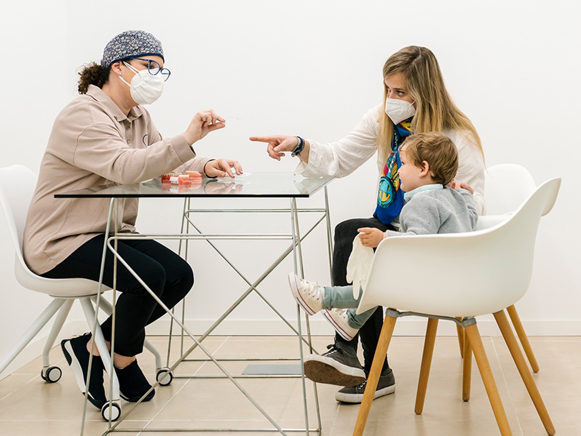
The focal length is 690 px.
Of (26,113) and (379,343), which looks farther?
(26,113)

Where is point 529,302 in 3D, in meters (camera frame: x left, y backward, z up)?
(-1.07, -3.10, -0.38)

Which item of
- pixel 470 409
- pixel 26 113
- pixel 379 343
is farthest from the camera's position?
pixel 26 113

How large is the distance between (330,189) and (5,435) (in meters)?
1.68

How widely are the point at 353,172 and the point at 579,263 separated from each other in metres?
1.07

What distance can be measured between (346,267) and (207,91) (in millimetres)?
1276

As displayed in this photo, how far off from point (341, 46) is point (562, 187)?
1150 mm

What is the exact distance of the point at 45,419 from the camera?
2.18 m

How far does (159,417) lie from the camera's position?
2182mm

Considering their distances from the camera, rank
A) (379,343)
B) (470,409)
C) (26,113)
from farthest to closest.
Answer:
(26,113) > (470,409) > (379,343)

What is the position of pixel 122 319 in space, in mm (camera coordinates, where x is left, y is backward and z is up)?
(520, -2145, -315)

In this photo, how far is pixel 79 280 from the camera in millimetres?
2182

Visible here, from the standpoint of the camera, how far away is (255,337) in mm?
3203

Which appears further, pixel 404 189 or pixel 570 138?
pixel 570 138

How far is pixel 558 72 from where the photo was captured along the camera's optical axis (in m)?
3.00

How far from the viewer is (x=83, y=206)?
86.0 inches

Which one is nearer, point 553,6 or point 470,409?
point 470,409

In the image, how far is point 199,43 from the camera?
3.14m

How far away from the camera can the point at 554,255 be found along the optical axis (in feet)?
10.1

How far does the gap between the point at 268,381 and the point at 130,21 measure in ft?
5.72

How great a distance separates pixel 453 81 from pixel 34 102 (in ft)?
5.87

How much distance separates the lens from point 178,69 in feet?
10.4

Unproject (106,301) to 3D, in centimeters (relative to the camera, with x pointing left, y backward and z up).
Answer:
(64, -242, -29)
